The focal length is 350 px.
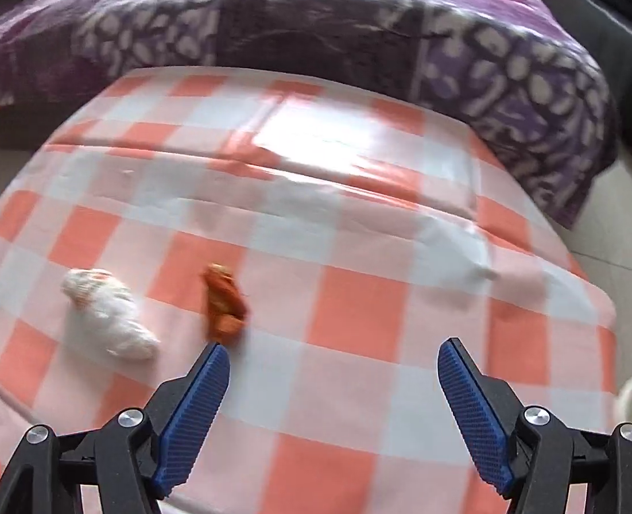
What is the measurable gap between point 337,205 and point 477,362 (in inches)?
5.78

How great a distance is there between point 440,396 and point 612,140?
0.483 meters

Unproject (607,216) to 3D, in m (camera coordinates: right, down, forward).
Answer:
(0.701, -0.100, 0.636)

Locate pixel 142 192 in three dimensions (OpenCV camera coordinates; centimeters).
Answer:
(-14.4, -5.3, 26.4)

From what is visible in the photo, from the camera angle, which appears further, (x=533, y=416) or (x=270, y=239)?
(x=270, y=239)

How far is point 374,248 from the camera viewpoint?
24.1 cm

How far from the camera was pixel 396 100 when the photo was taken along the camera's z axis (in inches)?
14.14

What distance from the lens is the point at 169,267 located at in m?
0.234

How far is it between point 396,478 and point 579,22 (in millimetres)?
1621

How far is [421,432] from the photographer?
0.589 feet

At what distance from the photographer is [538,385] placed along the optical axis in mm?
191

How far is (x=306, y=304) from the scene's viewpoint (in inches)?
8.79

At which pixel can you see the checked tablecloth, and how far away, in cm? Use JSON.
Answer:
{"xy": [341, 313], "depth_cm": 22.0}

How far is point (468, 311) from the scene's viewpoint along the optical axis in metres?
0.216

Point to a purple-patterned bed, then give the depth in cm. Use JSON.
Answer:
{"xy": [284, 9], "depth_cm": 35.2}

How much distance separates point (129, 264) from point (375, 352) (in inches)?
7.17

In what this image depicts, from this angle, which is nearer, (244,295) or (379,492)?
(379,492)

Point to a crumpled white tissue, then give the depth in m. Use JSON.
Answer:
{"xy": [109, 316], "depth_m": 0.188}

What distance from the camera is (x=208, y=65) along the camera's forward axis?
41.3cm

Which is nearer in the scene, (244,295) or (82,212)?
(244,295)
